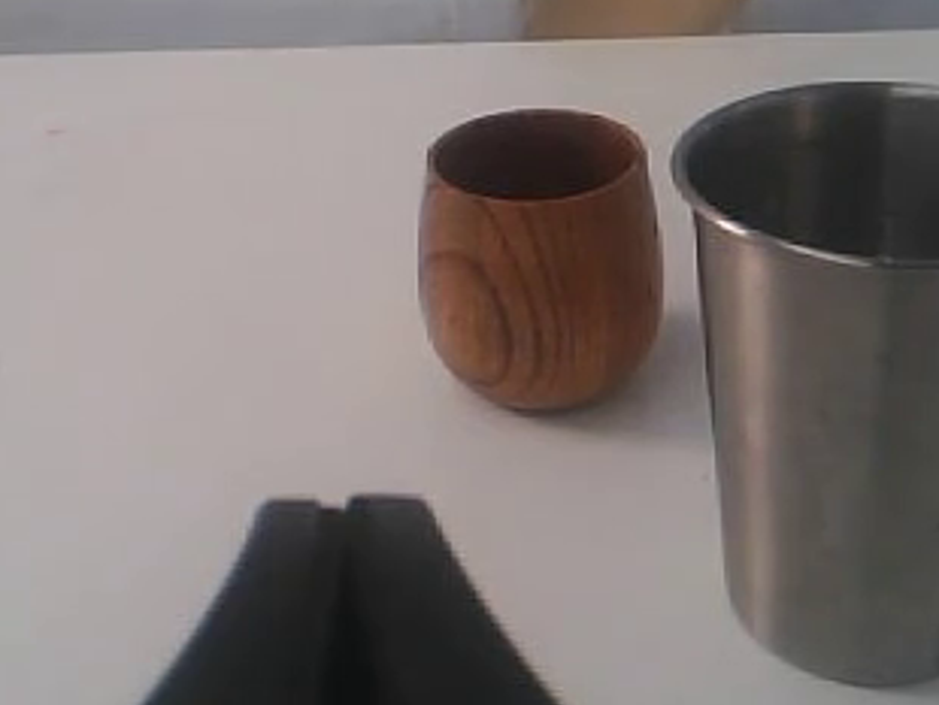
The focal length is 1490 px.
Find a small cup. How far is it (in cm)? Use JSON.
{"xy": [540, 273], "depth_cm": 40.4}
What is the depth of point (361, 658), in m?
0.10
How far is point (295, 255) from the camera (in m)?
0.55
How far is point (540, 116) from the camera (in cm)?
44.1
